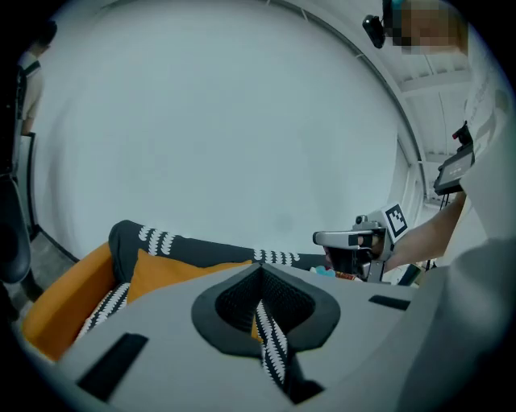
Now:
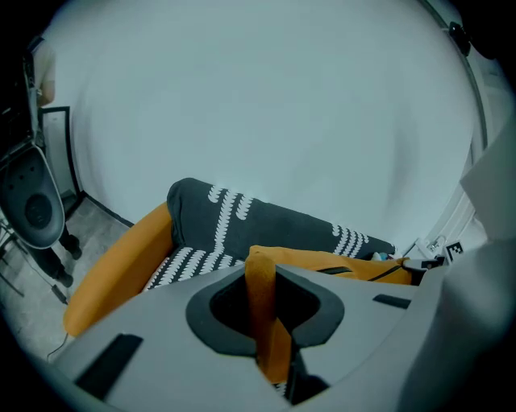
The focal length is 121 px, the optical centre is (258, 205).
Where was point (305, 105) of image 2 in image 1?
[208, 155]
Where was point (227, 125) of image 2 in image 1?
[152, 177]
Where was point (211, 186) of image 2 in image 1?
[142, 226]
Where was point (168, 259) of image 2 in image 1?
[111, 292]
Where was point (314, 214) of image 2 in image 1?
[235, 243]
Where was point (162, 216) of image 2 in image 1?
[104, 252]
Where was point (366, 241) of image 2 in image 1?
[296, 259]
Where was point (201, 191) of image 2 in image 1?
[134, 231]
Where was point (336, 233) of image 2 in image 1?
[258, 257]
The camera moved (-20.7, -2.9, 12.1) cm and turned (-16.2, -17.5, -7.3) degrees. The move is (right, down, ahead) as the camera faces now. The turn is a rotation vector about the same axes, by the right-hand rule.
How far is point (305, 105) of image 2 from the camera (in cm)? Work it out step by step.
Match in image 1: (208, 155)
Lens distortion: too large to triangulate
Depth ~ 35.1 cm
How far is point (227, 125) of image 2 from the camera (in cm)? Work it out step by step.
Match in image 1: (152, 177)
Lens distortion: too large to triangulate
Depth ~ 39.9 cm
